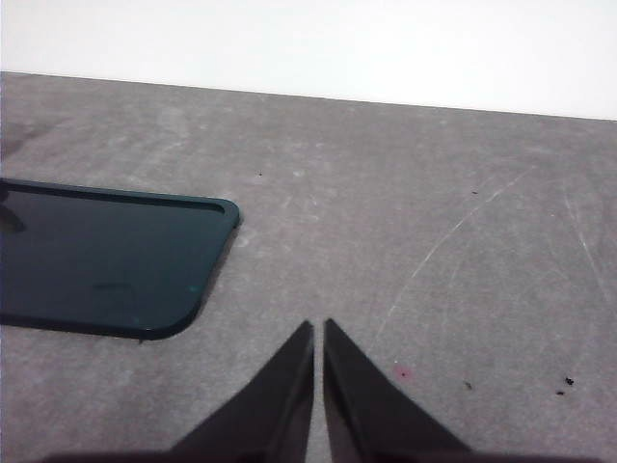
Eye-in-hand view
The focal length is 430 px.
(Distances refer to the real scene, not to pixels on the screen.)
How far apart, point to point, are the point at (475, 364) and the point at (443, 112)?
It comes to 49.0 cm.
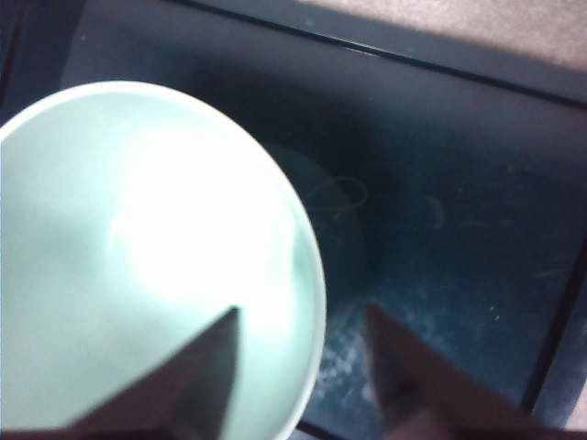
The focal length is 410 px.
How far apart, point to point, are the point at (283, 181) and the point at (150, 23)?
It comes to 11.0 cm.
